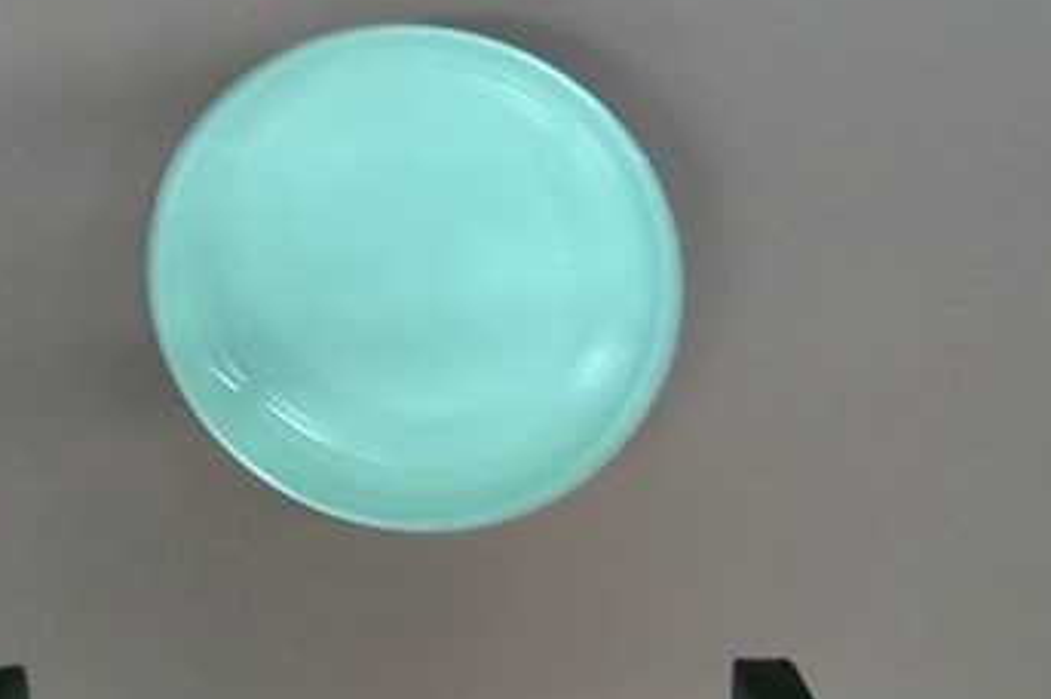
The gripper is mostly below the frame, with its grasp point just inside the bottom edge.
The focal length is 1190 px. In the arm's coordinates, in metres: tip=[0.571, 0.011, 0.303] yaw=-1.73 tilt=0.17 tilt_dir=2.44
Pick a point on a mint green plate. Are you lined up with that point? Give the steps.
Mint green plate: at (415, 283)
Going straight down, the gripper lands at: (494, 199)
Offset right in the picture: about -0.031 m
Offset up in the picture: about -0.033 m
Picture right, in the arm's axes = (cos(yaw), sin(yaw)) = (cos(-1.73), sin(-1.73)) = (-0.159, -0.987)
Picture up, in the arm's axes = (-sin(yaw), cos(yaw)) = (0.987, -0.159)
Move = offset right * picture right + offset up * picture up = -0.031 * (-0.159, -0.987) + (-0.033) * (0.987, -0.159) = (-0.028, 0.036) m
New position = tip + move = (0.571, 0.011) + (-0.028, 0.036) = (0.543, 0.047) m
Length of the move = sqrt((-0.028)^2 + 0.036^2) = 0.046 m
Lined up (within 0.02 m)? 0.046 >= 0.02, so no
